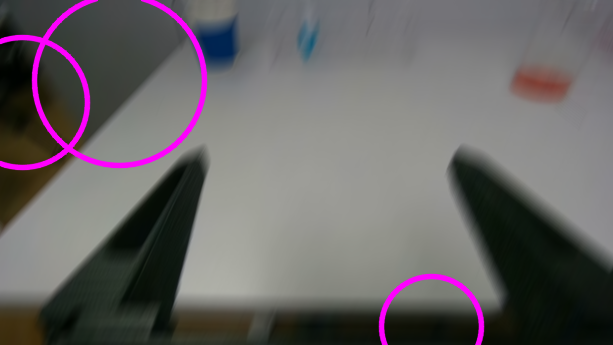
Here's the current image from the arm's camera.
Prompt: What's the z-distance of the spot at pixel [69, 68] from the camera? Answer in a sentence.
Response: The distance between the lens and the spot at pixel [69, 68] is 80 cm.

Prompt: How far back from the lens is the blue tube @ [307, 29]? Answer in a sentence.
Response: The range from the camera to the blue tube @ [307, 29] is 52 cm.

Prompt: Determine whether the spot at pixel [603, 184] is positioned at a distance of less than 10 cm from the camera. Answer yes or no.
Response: No

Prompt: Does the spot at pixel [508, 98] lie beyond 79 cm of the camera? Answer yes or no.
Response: No

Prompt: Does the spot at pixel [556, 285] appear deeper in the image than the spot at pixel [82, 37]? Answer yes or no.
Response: No

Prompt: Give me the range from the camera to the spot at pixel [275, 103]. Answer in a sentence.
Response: The distance between the camera and the spot at pixel [275, 103] comes out to 44 cm.

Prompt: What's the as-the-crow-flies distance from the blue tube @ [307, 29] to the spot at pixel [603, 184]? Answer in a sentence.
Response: As the crow flies, the blue tube @ [307, 29] to the spot at pixel [603, 184] is 44 cm.

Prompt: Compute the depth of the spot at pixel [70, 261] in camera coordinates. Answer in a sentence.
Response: The spot at pixel [70, 261] is at a depth of 25 cm.

